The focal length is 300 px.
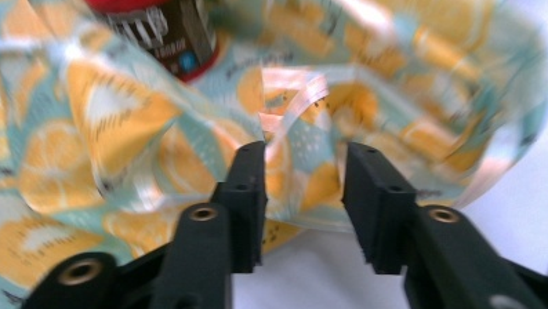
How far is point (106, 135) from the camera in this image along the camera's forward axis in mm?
126

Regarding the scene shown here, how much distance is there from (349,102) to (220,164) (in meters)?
0.072

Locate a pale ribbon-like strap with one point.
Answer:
(291, 120)

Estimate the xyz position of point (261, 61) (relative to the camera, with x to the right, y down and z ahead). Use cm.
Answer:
(-0.8, -6.3, 20.3)

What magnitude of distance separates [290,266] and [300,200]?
3.8 cm

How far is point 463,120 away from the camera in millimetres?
135

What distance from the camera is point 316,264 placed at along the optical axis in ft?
0.439

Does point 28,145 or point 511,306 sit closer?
point 511,306

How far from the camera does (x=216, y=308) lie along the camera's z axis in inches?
1.80

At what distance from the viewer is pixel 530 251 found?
4.82 inches

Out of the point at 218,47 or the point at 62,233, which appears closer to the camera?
the point at 62,233

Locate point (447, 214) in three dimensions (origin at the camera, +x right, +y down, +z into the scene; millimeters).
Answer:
(41, 14, 69)

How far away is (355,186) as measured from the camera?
0.303 feet

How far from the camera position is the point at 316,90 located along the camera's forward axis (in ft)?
0.422

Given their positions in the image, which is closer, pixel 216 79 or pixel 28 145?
pixel 28 145

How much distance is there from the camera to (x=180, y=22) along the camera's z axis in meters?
0.179

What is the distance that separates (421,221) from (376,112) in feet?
0.281

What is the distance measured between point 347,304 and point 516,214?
0.086 metres
